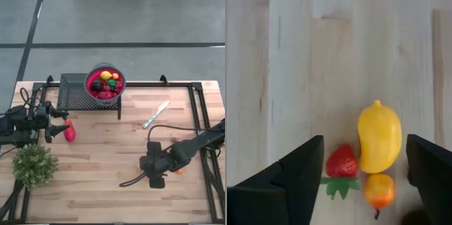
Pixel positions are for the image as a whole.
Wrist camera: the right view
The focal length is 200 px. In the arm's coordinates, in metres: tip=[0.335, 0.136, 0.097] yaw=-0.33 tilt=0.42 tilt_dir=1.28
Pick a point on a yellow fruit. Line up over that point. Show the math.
Yellow fruit: pixel (379, 137)
Going straight down, the gripper lands at: (362, 137)
Gap right in the picture: about 0.015 m
Gap up in the picture: about 0.000 m
Picture right, in the arm's axes = (cos(yaw), sin(yaw)) = (cos(-0.33), sin(-0.33)) = (0.946, -0.324)
Picture up, in the arm's axes = (-sin(yaw), cos(yaw)) = (0.324, 0.946)
Move = gap right * picture right + gap up * picture up = 0.015 * (0.946, -0.324) + 0.000 * (0.324, 0.946) = (0.014, -0.005) m
Goal = tip + move = (0.335, 0.136) + (0.014, -0.005) = (0.349, 0.131) m
Distance to move = sqrt(0.014^2 + (-0.005)^2) = 0.015 m
Lined up before the move (within 0.02 m)? 0.015 < 0.02, so yes
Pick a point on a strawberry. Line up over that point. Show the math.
Strawberry: pixel (342, 163)
Going straight down, the gripper lands at: (362, 137)
Gap right in the picture: about -0.019 m
Gap up in the picture: about -0.025 m
Picture right, in the arm's axes = (cos(yaw), sin(yaw)) = (cos(-0.33), sin(-0.33)) = (0.946, -0.324)
Picture up, in the arm's axes = (-sin(yaw), cos(yaw)) = (0.324, 0.946)
Move = gap right * picture right + gap up * picture up = -0.019 * (0.946, -0.324) + (-0.025) * (0.324, 0.946) = (-0.026, -0.017) m
Goal = tip + move = (0.335, 0.136) + (-0.026, -0.017) = (0.309, 0.119) m
Distance to move = sqrt((-0.026)^2 + (-0.017)^2) = 0.031 m
Lined up before the move (within 0.02 m)? 0.031 >= 0.02, so no
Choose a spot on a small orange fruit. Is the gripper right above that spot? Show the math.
Small orange fruit: pixel (379, 189)
Going straight down, the gripper lands at: (362, 137)
Gap right in the picture: about 0.017 m
Gap up in the picture: about -0.049 m
Picture right, in the arm's axes = (cos(yaw), sin(yaw)) = (cos(-0.33), sin(-0.33)) = (0.946, -0.324)
Picture up, in the arm's axes = (-sin(yaw), cos(yaw)) = (0.324, 0.946)
Move = gap right * picture right + gap up * picture up = 0.017 * (0.946, -0.324) + (-0.049) * (0.324, 0.946) = (0.000, -0.052) m
Goal = tip + move = (0.335, 0.136) + (0.000, -0.052) = (0.335, 0.084) m
Distance to move = sqrt(0.000^2 + (-0.052)^2) = 0.052 m
Lined up (within 0.02 m)? 0.052 >= 0.02, so no
